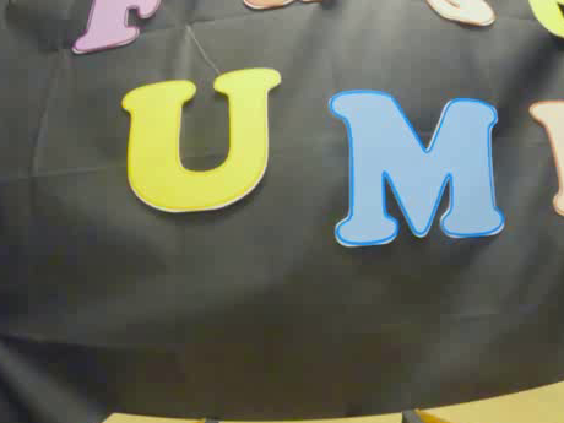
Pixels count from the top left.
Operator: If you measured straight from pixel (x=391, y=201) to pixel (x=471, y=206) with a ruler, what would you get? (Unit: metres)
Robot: approx. 0.168 m
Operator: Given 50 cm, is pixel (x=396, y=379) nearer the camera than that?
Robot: no
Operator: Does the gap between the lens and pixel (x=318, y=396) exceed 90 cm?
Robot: no
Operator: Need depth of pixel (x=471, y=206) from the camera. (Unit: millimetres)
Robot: approx. 711 mm
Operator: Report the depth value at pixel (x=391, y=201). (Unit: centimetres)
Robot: approx. 72.2 cm
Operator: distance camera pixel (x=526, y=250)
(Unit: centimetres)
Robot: approx. 69.3 cm
